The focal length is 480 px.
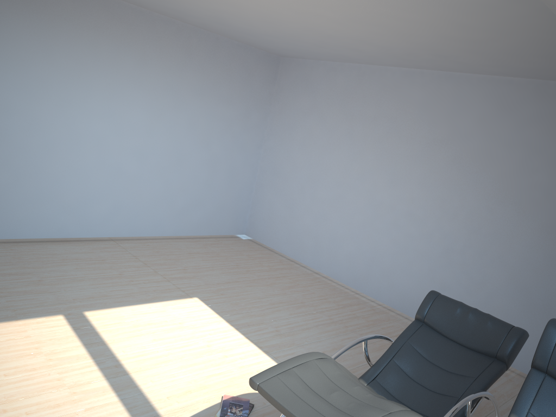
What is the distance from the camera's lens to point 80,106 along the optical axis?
561 cm

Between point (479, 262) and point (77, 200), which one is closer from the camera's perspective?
point (479, 262)

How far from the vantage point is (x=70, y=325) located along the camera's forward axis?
396 cm

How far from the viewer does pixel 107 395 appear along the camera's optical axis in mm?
3185

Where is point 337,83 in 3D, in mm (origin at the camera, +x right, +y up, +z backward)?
(826, 1731, -6688)

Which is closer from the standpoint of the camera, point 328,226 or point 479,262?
point 479,262

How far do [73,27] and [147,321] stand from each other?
11.0 ft

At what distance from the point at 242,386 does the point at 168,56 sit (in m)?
4.32

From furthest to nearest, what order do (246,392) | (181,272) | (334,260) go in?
(334,260) → (181,272) → (246,392)

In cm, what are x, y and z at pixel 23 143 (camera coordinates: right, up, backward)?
(-280, 71, -530)

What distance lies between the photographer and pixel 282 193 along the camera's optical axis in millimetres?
7387

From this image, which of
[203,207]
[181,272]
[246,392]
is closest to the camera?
[246,392]

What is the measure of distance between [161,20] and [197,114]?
4.27 feet

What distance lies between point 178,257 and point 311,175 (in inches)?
87.3

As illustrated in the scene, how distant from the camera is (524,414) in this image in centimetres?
249

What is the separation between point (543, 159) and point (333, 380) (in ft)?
11.5

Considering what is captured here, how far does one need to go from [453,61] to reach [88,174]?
436 cm

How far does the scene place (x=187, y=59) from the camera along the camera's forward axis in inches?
251

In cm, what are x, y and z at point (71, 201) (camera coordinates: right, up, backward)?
(-251, 8, -584)

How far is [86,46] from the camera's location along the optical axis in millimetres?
5470

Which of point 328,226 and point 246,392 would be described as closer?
point 246,392

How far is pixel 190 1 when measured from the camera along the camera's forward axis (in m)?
4.78

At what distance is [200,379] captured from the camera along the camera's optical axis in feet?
11.8
